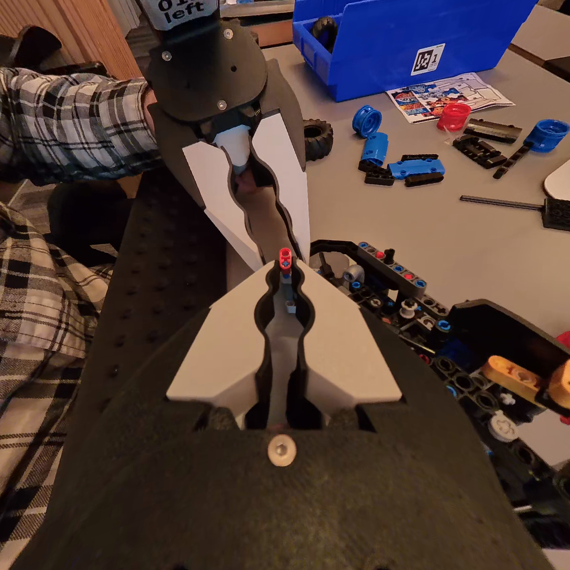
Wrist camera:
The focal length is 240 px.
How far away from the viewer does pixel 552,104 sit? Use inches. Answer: Looks like 12.5 in.
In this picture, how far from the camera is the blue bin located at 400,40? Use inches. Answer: About 12.5 in.
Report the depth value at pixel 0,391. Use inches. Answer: I'd estimate 5.2 in.
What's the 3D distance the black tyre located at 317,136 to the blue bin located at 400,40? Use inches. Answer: My estimate is 7.6 in.
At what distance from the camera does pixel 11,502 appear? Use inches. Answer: Roughly 5.2 in.
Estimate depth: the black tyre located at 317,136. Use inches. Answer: It's about 11.1 in away.
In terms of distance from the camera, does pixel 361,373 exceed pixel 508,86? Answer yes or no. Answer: No.
